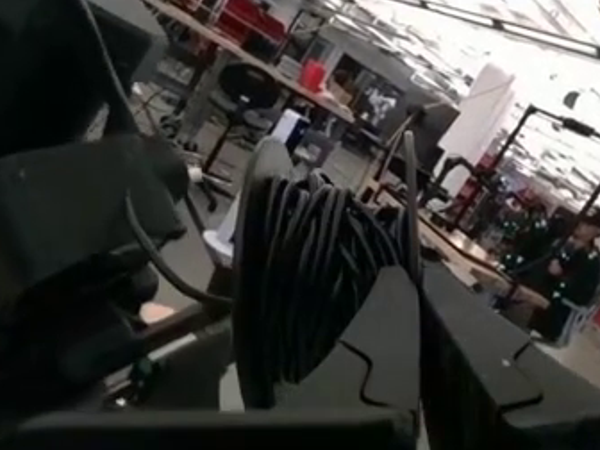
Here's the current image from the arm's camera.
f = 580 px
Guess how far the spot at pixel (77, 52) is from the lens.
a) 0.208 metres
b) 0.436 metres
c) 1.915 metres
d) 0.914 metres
a)

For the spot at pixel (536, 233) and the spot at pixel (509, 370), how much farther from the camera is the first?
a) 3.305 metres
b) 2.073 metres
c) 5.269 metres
a)

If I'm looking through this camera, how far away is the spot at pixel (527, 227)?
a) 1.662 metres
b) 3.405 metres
b)

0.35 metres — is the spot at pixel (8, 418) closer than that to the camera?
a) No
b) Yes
b)

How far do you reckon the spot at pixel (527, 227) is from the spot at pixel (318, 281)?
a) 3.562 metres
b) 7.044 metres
a)

